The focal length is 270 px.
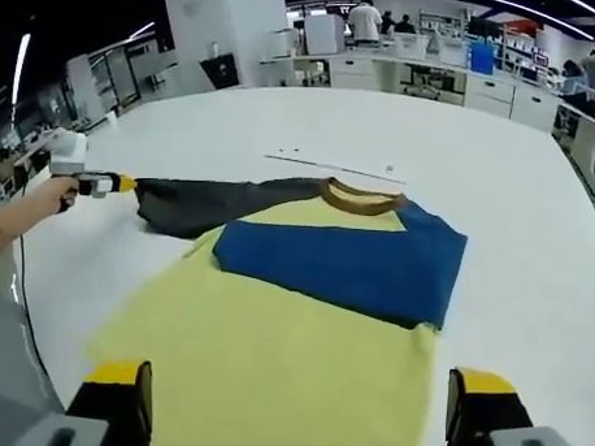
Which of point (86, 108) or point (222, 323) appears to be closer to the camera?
point (222, 323)

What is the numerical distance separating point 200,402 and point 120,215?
1.407ft

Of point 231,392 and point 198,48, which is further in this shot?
point 198,48

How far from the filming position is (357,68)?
1.982 m

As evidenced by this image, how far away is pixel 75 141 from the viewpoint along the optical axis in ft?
1.012

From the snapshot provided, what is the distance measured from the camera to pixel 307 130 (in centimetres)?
65.4

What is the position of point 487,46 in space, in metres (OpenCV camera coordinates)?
(1.466, -1.412, 1.411)

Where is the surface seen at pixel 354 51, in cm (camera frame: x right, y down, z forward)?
(52.6, -162.4, 217.7)

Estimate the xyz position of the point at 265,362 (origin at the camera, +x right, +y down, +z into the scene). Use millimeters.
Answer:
(-30, 131, 233)

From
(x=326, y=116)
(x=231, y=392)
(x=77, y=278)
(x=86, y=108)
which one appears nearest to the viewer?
(x=231, y=392)

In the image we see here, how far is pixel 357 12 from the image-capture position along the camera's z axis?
325.5 centimetres

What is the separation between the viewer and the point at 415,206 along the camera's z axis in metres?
0.378

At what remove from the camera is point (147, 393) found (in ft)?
0.272

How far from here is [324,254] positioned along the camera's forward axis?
326mm

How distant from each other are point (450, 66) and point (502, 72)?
876mm

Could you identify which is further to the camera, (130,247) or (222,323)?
(130,247)

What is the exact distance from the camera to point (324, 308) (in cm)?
27.3

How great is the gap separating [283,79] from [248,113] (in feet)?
7.375

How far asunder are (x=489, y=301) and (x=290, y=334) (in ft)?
0.740

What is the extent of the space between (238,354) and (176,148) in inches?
25.08

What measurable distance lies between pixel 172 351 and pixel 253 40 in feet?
9.777

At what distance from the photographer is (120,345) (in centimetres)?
25.3

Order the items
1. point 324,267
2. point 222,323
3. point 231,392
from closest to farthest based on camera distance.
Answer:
point 231,392 → point 222,323 → point 324,267
